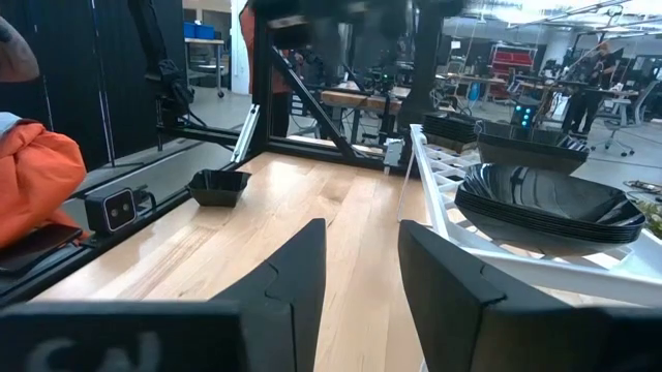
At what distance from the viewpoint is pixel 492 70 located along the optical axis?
411.0cm

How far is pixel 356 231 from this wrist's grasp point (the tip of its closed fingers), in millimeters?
388

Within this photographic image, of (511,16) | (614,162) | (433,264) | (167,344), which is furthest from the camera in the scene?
(511,16)

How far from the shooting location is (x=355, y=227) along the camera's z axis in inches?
19.80

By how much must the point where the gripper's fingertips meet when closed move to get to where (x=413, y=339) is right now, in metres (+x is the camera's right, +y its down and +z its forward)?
(0.066, 0.125, 0.204)

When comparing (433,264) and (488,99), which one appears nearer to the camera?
(433,264)

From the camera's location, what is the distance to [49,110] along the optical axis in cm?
199.6

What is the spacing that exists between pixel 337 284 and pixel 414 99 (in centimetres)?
43.2

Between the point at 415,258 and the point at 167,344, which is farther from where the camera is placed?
the point at 415,258

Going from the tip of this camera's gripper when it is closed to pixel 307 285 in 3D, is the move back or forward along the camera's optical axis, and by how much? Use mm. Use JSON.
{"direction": "back", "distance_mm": 39}

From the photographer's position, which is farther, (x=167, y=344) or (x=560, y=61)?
(x=560, y=61)

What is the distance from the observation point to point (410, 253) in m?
0.093

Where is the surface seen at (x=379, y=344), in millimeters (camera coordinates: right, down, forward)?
(44, 143, 303)

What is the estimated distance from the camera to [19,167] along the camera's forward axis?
377mm

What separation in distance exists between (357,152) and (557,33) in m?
4.440

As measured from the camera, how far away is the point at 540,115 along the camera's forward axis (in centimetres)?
412.2

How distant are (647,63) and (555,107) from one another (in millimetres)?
1032

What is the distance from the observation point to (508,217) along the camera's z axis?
0.181m

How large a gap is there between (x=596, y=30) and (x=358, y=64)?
5005 mm

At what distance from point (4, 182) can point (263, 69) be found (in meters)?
0.512

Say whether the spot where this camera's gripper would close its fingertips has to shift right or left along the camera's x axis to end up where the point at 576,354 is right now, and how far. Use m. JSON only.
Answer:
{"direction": "right", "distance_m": 0.018}

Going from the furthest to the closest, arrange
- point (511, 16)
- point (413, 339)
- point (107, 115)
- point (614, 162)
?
point (511, 16), point (614, 162), point (107, 115), point (413, 339)

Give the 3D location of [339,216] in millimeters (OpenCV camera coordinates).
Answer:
(14, 47, 534)

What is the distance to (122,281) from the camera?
13.50 inches

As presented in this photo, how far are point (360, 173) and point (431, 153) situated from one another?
1.215 feet

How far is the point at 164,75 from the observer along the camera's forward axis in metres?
0.825

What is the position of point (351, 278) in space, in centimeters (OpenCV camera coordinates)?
(2.3, 10.6, 38.9)
